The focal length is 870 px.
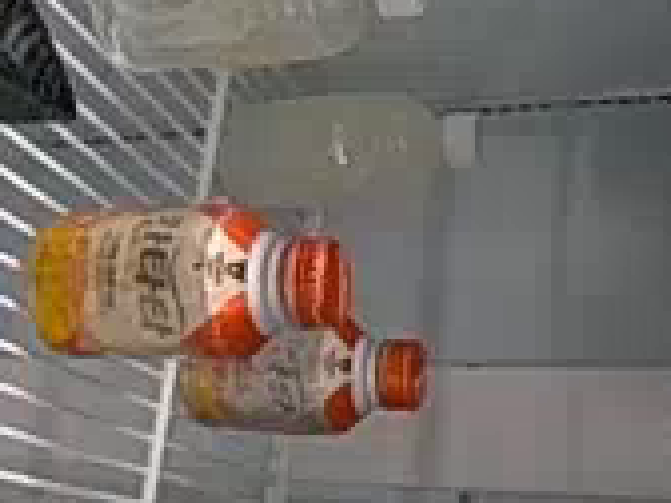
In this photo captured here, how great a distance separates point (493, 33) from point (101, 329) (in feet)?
1.104

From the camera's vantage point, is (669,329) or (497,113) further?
(497,113)

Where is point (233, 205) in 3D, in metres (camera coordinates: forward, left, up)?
(0.356, 0.041, 0.018)

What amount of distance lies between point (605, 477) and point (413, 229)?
233mm

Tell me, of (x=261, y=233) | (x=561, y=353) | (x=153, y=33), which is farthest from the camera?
(x=561, y=353)

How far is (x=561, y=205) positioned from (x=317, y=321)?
33.8cm

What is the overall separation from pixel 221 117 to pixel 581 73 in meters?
0.246

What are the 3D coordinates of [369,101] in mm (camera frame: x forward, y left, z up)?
(509, -20, 86)

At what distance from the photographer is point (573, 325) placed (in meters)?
0.593

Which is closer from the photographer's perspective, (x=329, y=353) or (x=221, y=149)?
(x=329, y=353)

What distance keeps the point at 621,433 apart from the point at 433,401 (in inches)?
5.02

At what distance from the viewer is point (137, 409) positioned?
477 mm

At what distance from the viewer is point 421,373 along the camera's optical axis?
17.62 inches

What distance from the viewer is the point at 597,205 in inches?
24.28

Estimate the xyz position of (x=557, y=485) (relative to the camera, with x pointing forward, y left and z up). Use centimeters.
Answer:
(54.4, -14.3, -15.1)

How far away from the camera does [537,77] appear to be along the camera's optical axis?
1.980ft

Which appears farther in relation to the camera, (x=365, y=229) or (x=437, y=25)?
(x=365, y=229)

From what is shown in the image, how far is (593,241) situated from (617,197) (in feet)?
0.119

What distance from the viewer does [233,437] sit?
1.914 ft

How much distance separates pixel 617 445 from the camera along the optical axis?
0.541 metres

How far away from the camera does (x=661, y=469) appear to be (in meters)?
0.526

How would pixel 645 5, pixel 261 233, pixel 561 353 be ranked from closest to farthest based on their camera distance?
pixel 261 233, pixel 645 5, pixel 561 353

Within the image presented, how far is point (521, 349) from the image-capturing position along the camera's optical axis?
23.61 inches
